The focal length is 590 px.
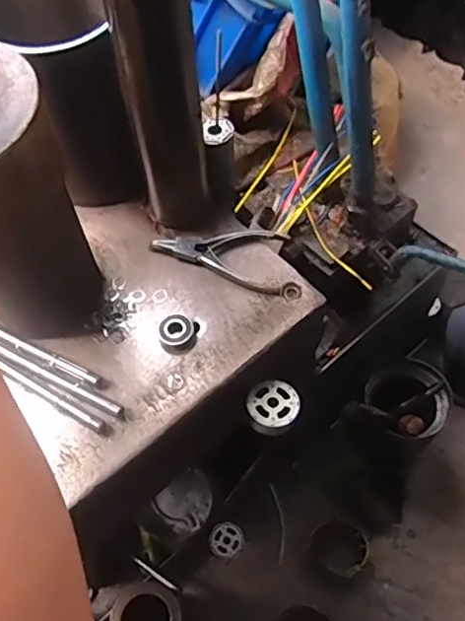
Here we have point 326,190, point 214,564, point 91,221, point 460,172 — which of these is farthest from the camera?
point 460,172

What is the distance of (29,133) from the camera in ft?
1.31

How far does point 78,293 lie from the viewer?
1.835 feet

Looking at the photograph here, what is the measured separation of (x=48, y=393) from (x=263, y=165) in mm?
437

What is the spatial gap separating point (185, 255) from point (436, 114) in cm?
96.6

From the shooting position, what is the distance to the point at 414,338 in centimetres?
99.8

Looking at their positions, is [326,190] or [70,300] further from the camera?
[326,190]

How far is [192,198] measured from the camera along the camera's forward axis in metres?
0.61

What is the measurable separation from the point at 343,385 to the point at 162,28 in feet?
2.15

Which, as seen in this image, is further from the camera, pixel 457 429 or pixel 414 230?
pixel 457 429

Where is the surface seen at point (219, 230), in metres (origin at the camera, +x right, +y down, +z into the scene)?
(-0.014, -0.083, 0.627)

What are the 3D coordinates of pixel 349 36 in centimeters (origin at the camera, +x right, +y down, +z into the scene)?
(10.4, -24.3, 54.9)

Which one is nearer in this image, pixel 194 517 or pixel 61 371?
pixel 61 371

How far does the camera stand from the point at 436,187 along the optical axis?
1.23 m

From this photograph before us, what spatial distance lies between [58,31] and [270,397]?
41.0cm

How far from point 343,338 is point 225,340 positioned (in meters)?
0.25

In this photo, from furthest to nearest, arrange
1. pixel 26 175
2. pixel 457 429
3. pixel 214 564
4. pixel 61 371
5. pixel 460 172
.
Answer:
pixel 460 172, pixel 457 429, pixel 214 564, pixel 61 371, pixel 26 175

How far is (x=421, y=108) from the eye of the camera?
134.5cm

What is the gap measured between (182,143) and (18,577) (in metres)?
0.42

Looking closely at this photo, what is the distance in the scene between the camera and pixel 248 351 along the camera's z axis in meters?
0.55

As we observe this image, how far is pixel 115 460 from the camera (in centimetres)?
49.9

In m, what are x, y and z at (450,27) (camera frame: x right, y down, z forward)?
(0.478, -0.616, 1.347)

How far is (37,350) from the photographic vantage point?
1.789ft
